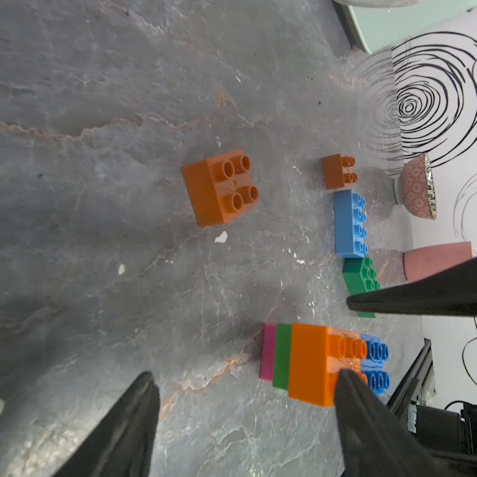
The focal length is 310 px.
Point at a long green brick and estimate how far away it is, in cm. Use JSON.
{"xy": [283, 329], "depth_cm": 16.9}
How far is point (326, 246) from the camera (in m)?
0.298
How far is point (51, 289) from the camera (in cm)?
10.5
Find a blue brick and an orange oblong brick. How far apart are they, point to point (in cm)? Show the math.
Blue brick: at (350, 235), depth ≈ 30.9 cm
Orange oblong brick: at (222, 191), depth ≈ 15.5 cm
Gap in the image plane ≈ 12.3 cm
Depth gap = 30.9 - 15.5 = 15.4 cm
Distance = sqrt(gap in the image plane^2 + depth gap^2) = sqrt(12.3^2 + 15.4^2) = 19.7 cm
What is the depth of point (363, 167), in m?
0.433
